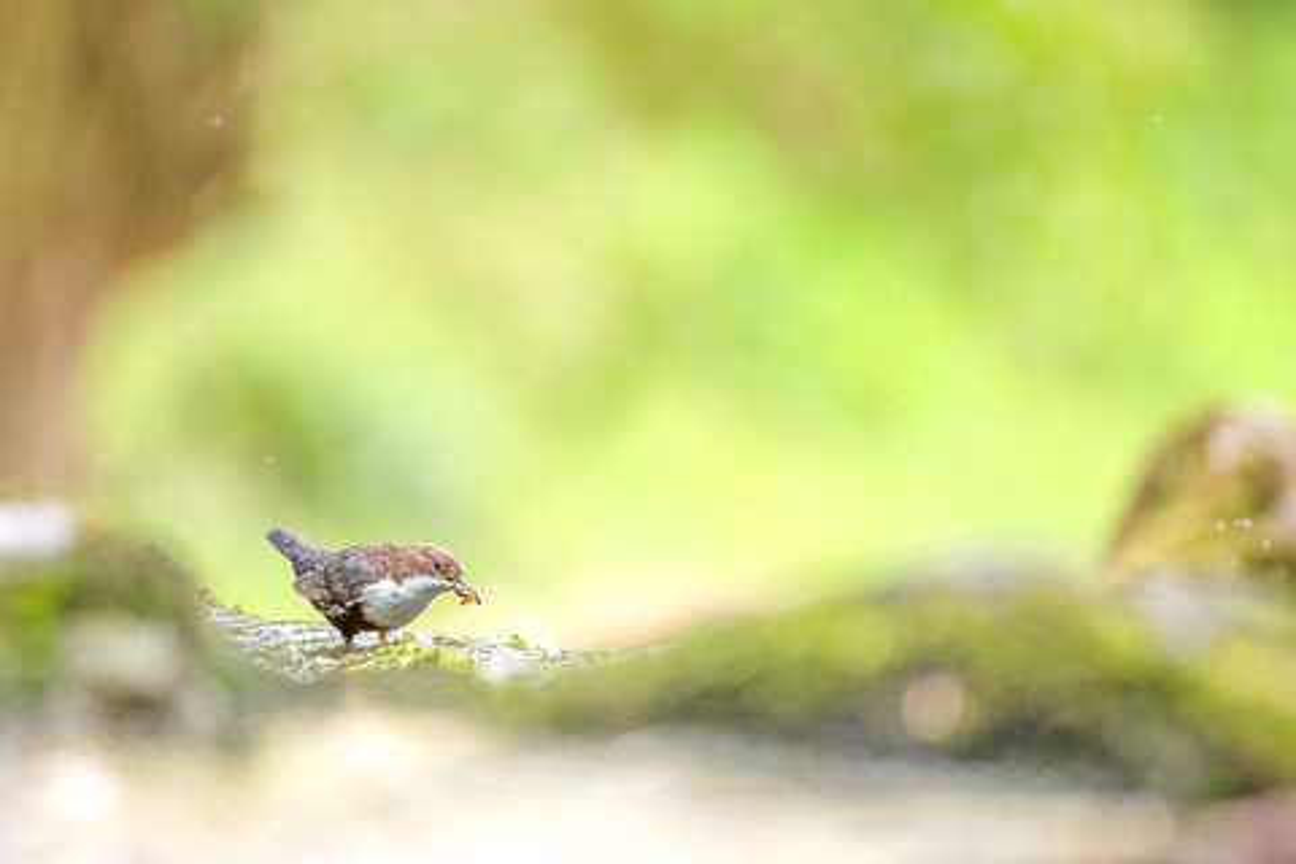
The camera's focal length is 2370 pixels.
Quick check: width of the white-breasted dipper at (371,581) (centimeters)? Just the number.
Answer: 8.5
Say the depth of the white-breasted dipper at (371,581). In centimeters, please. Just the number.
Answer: 190.4
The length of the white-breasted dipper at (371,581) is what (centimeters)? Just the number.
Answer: 17.5
